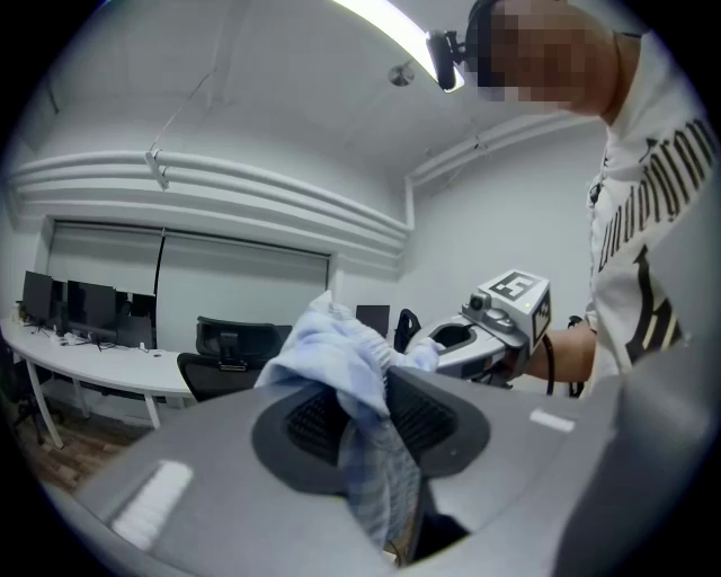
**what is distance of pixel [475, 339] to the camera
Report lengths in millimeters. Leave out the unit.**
159

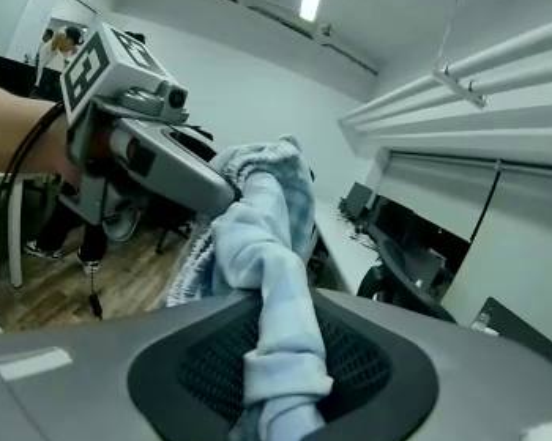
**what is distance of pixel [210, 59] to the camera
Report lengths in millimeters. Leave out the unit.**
3382

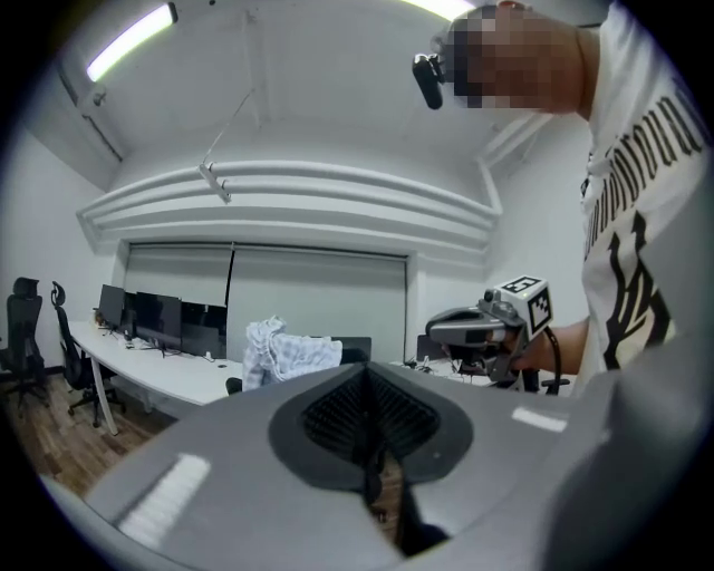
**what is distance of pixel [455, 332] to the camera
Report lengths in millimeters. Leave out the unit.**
194

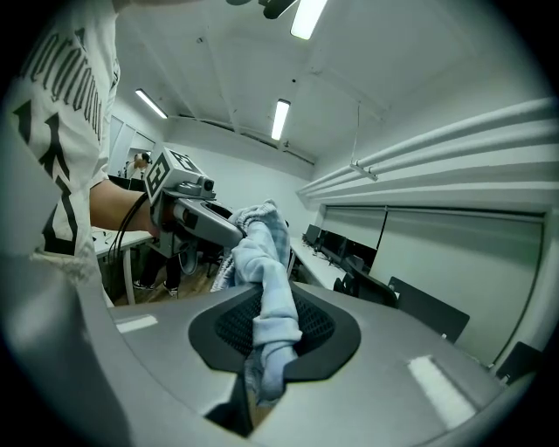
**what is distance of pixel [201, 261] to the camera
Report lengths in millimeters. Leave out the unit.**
2176

